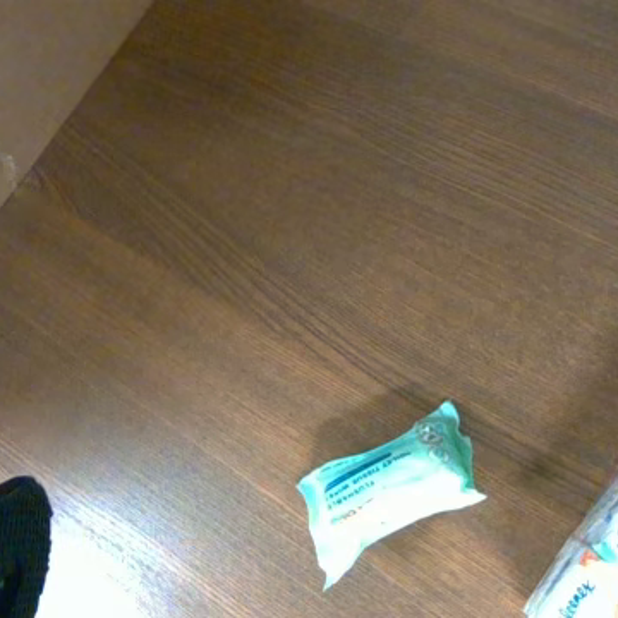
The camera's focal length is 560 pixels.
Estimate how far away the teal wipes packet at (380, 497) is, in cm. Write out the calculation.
Actual span ≈ 11.3 cm
Endpoints: (311, 533), (471, 451)
Span in the image = sqrt((471 - 311)^2 + (533 - 451)^2) = 180 px
Distance = focal length * actual span / span in the image = 560 * 11.3 / 180 = 35.2 cm
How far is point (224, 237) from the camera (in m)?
0.46
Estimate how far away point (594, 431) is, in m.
0.37
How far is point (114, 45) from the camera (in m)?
0.54
